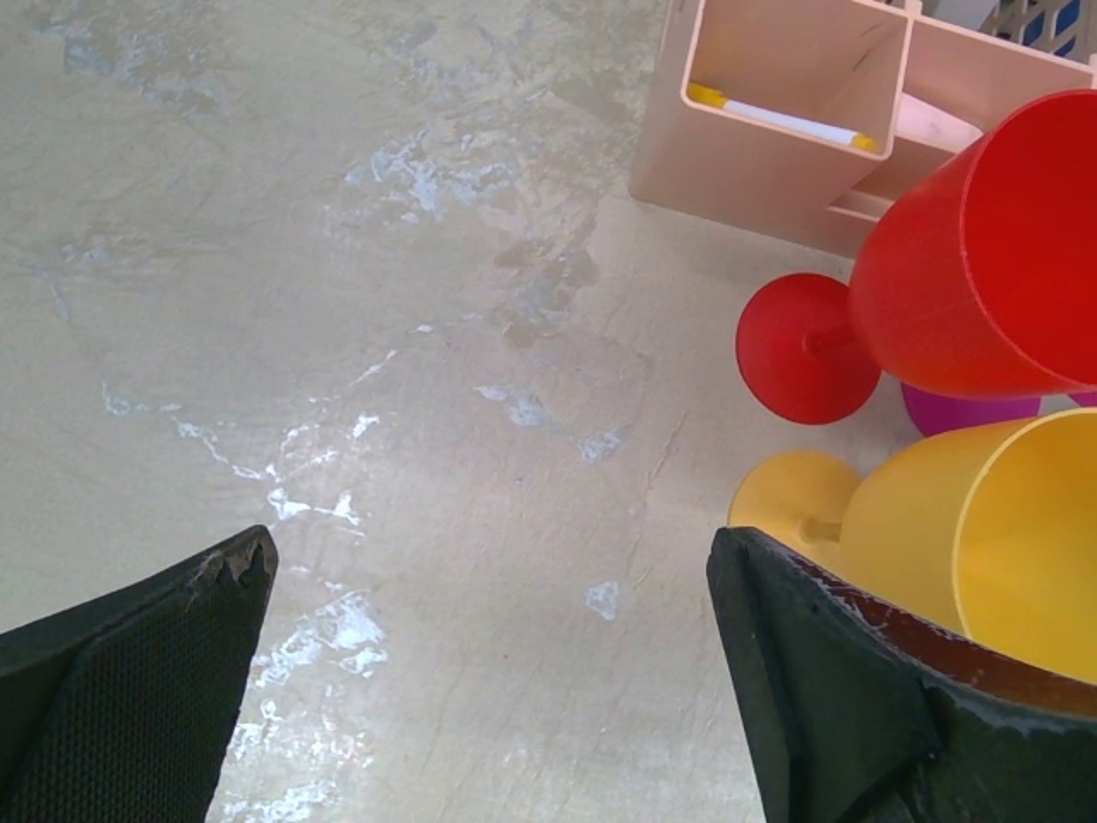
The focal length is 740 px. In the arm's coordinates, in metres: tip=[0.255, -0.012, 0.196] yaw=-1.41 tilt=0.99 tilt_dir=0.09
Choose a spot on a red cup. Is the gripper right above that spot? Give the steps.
Red cup: pixel (1046, 266)
Going straight down, the gripper lands at: (480, 536)
Offset right in the picture ≈ 0.182 m
Offset up in the picture ≈ 0.089 m
Picture right, in the arm's axes = (cos(yaw), sin(yaw)) = (cos(-1.41), sin(-1.41)) = (0.160, -0.987)
Picture up, in the arm's axes = (-sin(yaw), cos(yaw)) = (0.987, 0.160)
Move = offset right × picture right + offset up × picture up = 0.182 × (0.160, -0.987) + 0.089 × (0.987, 0.160) = (0.117, -0.165) m
Target = tip + move = (0.255, -0.012) + (0.117, -0.165) = (0.372, -0.177) m
Distance to move = √(0.117² + (-0.165)²) = 0.202 m
Lined up (within 0.02 m)? 0.202 ≥ 0.02, so no
